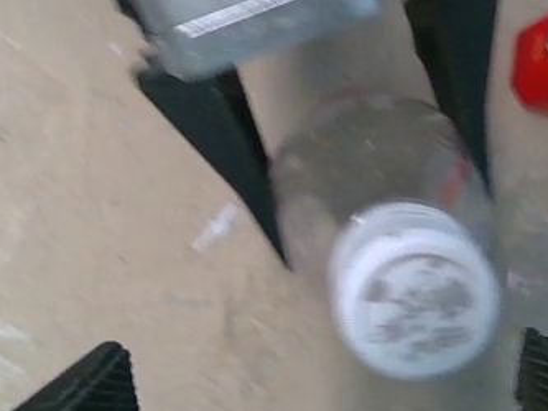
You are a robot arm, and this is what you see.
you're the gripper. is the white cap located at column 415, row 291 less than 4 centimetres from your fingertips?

Yes

